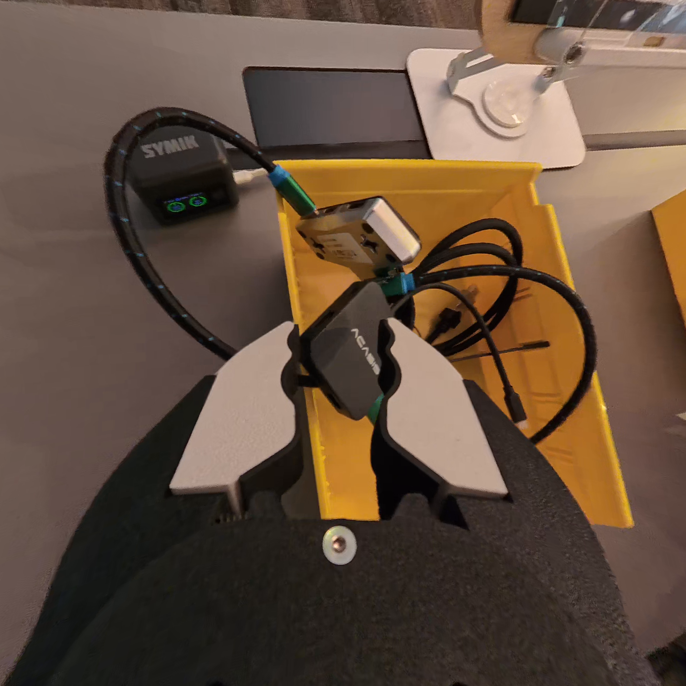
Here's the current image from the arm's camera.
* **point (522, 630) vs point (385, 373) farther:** point (385, 373)
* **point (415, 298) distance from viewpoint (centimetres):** 30.5
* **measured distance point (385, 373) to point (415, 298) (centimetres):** 21.6
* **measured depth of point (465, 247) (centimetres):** 21.2
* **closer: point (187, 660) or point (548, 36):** point (187, 660)
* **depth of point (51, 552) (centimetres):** 21.3
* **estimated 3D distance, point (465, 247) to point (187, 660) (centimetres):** 23.5
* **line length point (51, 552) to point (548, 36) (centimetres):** 51.0
